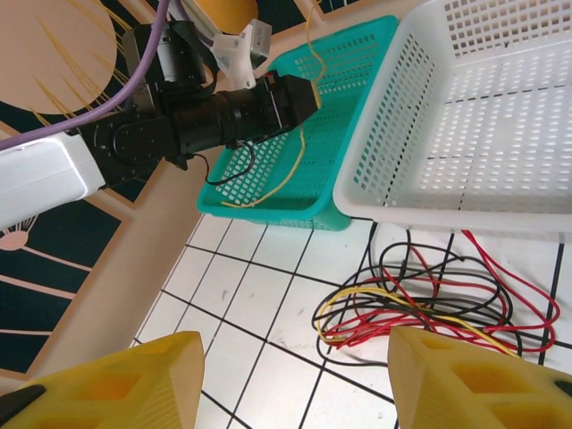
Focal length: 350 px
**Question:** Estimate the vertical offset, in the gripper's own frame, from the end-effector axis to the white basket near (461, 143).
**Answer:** down 4.3 cm

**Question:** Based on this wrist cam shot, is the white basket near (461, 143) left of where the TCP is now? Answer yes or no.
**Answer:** no

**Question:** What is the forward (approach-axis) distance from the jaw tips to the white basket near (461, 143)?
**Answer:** approximately 38.0 cm

